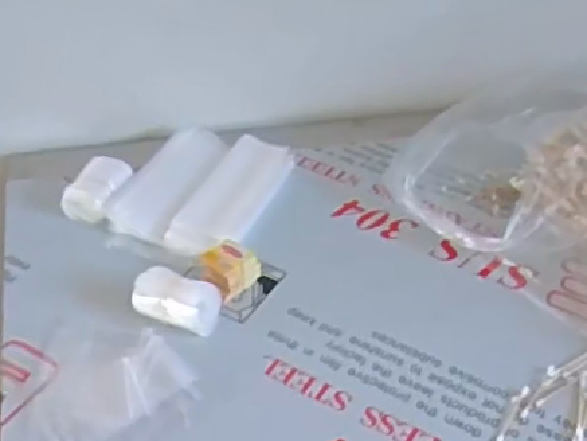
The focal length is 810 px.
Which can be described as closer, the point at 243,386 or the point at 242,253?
the point at 243,386

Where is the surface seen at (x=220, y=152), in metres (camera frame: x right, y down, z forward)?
(-0.090, -0.084, 1.000)

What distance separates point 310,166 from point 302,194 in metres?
0.060

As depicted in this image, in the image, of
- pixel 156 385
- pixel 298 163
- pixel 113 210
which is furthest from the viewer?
pixel 298 163

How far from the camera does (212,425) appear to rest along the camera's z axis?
71.8 centimetres

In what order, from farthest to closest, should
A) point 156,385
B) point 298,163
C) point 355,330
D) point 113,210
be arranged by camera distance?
1. point 298,163
2. point 113,210
3. point 355,330
4. point 156,385

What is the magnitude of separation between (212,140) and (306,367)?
35.9 centimetres

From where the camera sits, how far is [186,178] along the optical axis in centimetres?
94.6

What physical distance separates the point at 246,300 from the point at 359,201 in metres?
0.216

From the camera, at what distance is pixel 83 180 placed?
925mm

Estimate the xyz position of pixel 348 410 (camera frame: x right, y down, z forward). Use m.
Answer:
(0.050, 0.173, 0.740)

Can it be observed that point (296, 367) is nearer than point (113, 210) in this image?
Yes

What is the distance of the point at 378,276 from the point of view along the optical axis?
87.7 centimetres

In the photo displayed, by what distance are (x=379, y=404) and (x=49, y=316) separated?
0.342 metres

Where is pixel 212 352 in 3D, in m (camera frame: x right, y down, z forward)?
(-0.078, 0.127, 0.780)

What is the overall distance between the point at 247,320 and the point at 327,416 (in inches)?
5.28

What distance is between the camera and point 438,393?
29.72 inches

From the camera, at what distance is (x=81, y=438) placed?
0.701m

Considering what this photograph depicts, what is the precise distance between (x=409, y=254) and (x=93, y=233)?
35.2 centimetres

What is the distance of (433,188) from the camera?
3.247 ft

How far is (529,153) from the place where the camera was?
3.104 ft

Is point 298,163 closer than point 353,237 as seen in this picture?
No

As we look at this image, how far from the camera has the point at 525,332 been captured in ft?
2.702
